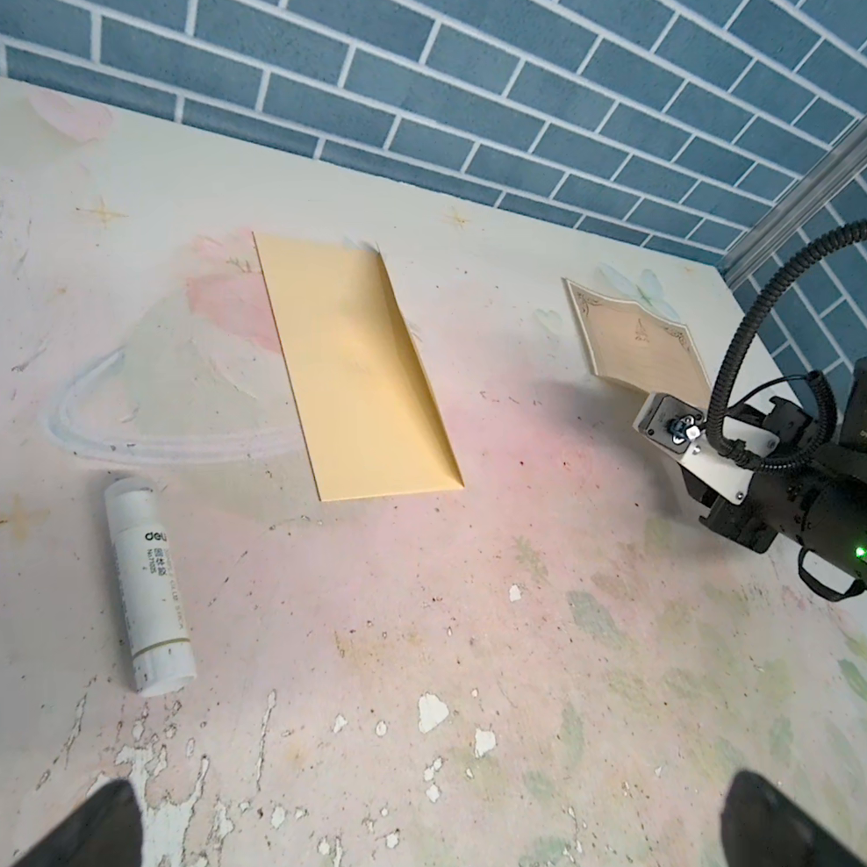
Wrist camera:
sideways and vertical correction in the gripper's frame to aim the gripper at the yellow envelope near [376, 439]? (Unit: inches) Left 1.2 in, down 3.3 in
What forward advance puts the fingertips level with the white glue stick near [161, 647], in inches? 5.7 in
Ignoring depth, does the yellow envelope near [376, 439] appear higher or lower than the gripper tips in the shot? Higher
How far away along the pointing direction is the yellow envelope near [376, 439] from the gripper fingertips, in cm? 31.3 cm
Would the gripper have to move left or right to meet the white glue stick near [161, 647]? Left
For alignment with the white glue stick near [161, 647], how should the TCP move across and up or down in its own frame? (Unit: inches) Left 4.6 in, down 4.0 in
